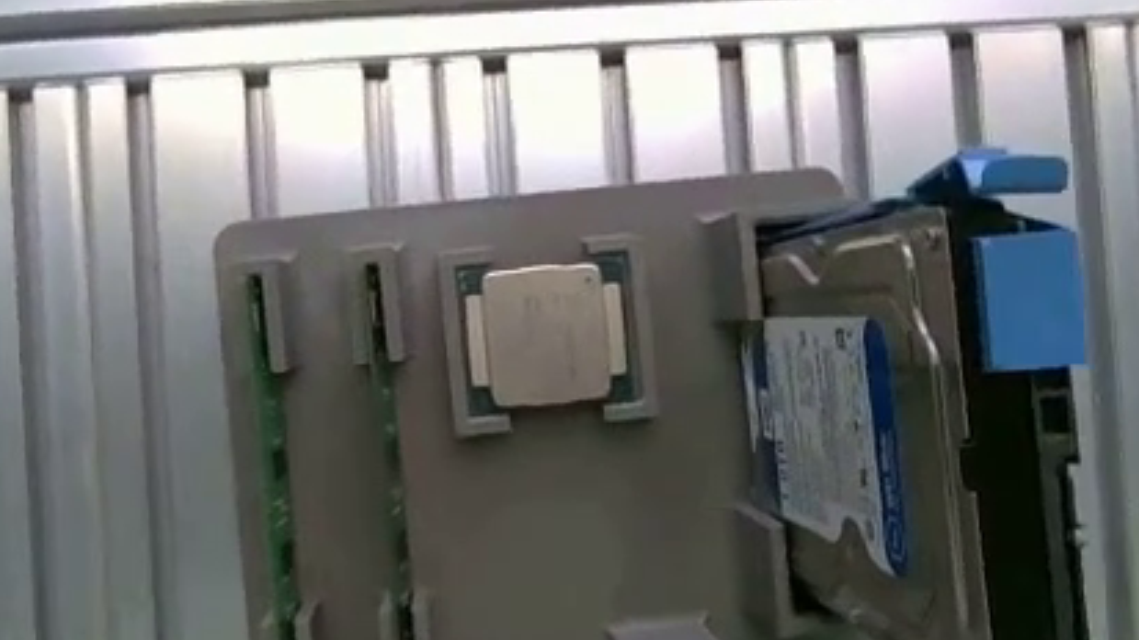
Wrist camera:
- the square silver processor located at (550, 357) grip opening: 4 centimeters
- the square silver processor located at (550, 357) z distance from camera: 34 centimeters
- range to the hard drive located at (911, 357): 23 centimeters
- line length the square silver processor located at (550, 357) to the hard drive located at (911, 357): 13 centimeters
